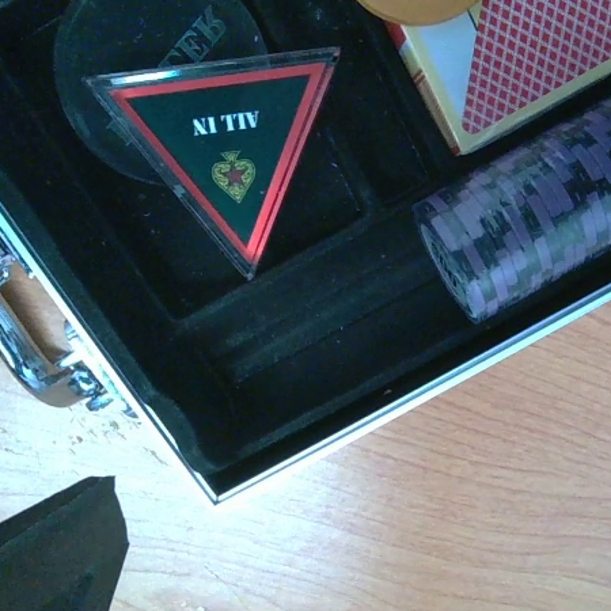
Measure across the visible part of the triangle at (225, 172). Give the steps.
True span ≈ 5.7 cm
Edges: (212, 64), (237, 266)
Span in pixels = √((237 - 212)² + (266 - 64)²) = 204 px
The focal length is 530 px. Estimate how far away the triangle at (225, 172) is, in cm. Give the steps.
Depth = focal length × true span / span in pixels = 530 × 5.7 / 204 = 14.8 cm
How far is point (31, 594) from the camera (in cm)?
7.0
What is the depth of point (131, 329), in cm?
14.9
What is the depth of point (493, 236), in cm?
14.0
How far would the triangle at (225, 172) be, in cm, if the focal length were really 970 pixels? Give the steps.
Depth = focal length × true span / span in pixels = 970 × 5.7 / 204 = 27.1 cm
